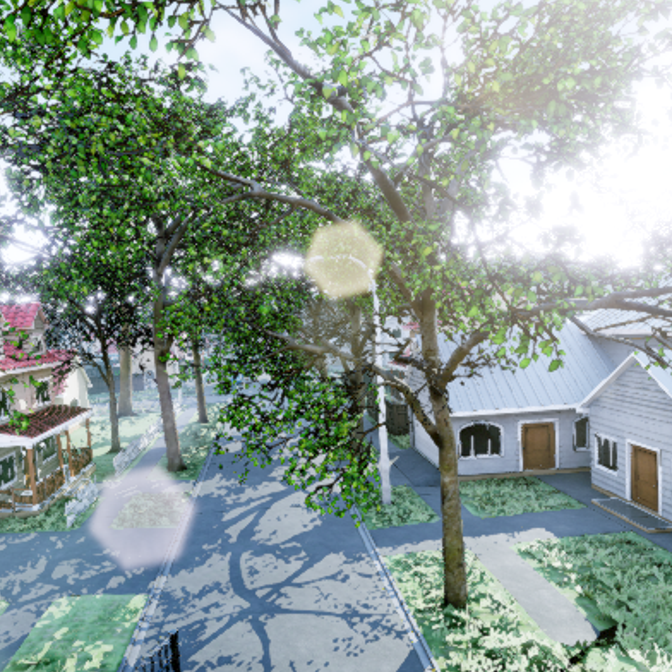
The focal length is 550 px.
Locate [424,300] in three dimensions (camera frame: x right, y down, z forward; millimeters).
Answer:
(1997, -785, 13695)

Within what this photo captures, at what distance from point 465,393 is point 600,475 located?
5898 millimetres

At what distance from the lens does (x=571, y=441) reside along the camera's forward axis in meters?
25.5

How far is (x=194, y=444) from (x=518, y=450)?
20.3m

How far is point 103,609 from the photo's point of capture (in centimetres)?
1421

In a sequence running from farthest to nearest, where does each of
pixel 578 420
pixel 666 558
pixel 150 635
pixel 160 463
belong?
pixel 160 463 > pixel 578 420 > pixel 666 558 > pixel 150 635

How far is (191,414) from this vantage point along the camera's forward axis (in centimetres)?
4836

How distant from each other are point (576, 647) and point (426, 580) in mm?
4255

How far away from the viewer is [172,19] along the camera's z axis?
19.0 ft

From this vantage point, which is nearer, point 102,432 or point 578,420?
point 578,420

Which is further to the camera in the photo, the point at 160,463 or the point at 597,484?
the point at 160,463

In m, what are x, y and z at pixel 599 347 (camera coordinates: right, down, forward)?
(11.87, 0.66, 27.50)

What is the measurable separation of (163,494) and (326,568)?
10.8m

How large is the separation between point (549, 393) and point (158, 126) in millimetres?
20128

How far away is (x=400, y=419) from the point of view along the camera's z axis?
3474 cm

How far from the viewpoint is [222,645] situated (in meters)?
12.7

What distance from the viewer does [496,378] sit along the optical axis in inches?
1013

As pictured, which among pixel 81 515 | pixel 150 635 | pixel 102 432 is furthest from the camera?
pixel 102 432

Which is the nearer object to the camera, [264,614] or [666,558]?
[264,614]

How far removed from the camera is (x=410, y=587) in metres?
15.6

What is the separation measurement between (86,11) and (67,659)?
1350 centimetres

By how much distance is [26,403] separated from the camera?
82.4 ft

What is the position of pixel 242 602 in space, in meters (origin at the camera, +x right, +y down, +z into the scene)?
(-2.67, 7.52, 14.72)
